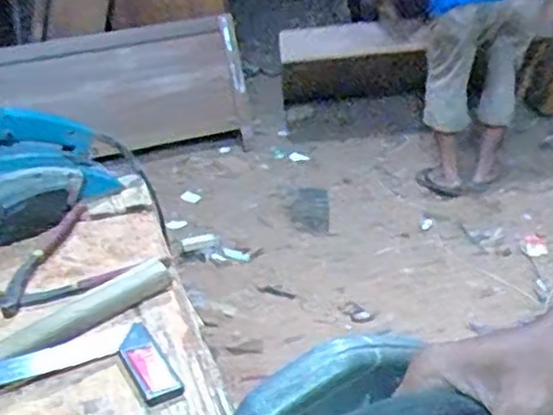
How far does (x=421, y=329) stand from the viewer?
2.00 meters

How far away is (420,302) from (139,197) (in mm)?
1241

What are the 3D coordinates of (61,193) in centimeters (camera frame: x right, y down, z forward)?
(-31.2, -2.0, 103.4)

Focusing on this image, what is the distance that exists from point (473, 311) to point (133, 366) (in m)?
1.47

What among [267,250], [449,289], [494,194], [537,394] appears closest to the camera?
[537,394]

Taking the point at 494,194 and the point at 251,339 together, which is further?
the point at 494,194

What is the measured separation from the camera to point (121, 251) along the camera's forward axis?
969 millimetres

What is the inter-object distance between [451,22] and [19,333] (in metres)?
2.34

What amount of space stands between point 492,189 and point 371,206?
47.4 centimetres

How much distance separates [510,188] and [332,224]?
0.74 metres

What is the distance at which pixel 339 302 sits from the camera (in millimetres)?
2121

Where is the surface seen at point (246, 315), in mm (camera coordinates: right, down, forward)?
(-88, 315, 2079)

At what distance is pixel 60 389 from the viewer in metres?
0.77

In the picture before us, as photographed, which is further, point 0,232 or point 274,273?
point 274,273

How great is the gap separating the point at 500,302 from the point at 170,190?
4.633 ft

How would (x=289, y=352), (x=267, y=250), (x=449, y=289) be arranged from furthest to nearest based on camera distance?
(x=267, y=250)
(x=449, y=289)
(x=289, y=352)

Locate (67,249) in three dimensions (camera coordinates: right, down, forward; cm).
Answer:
(-28.9, 5.8, 98.6)

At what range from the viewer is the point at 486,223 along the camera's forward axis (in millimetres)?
2582

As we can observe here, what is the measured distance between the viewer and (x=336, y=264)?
7.789 feet

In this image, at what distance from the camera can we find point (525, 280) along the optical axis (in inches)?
85.76

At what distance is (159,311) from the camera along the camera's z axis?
0.86 metres

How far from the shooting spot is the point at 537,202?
2698mm
